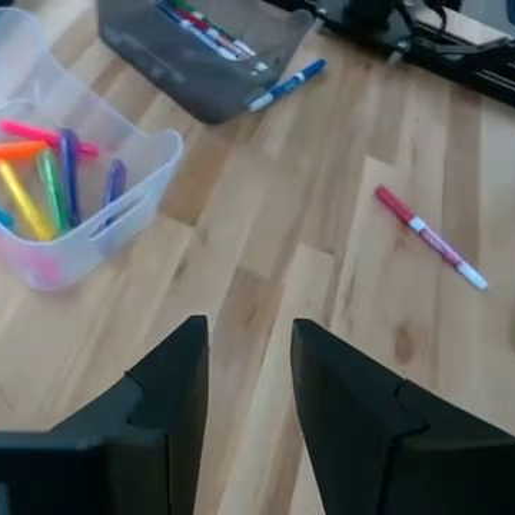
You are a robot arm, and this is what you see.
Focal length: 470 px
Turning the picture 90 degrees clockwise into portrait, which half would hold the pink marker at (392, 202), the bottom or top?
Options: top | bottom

bottom

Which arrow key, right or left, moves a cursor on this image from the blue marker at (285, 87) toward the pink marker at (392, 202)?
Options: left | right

right

